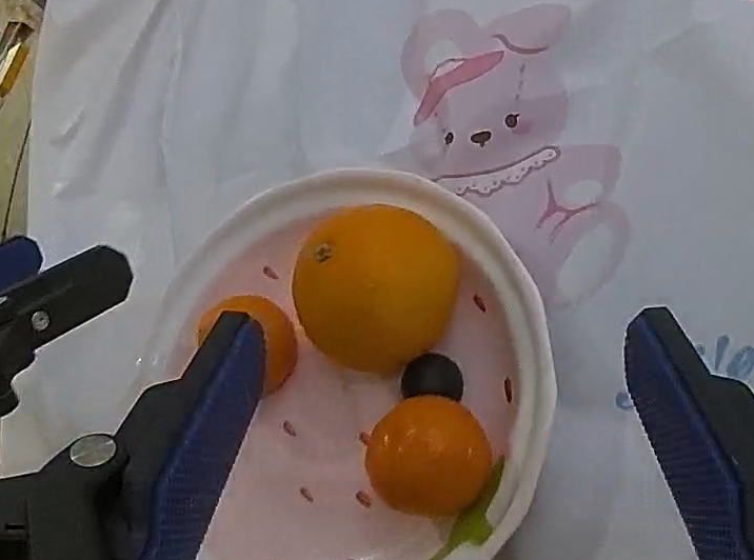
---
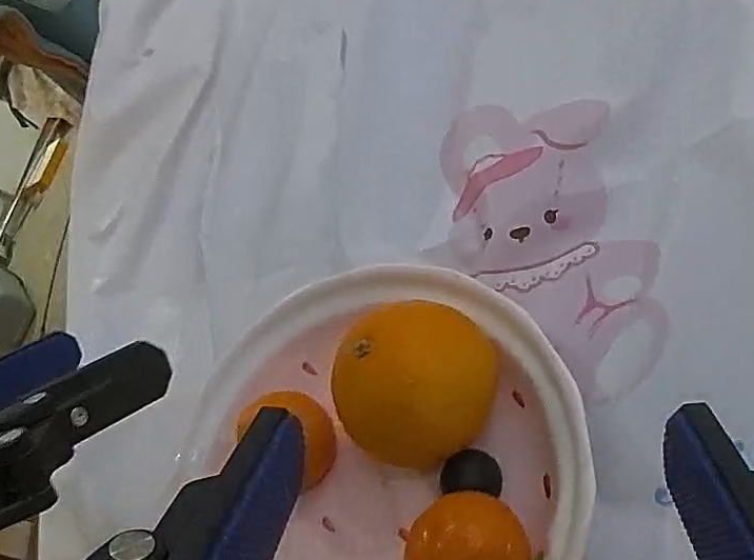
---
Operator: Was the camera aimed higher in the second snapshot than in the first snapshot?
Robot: yes
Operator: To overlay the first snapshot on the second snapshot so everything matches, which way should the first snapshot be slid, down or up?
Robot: down
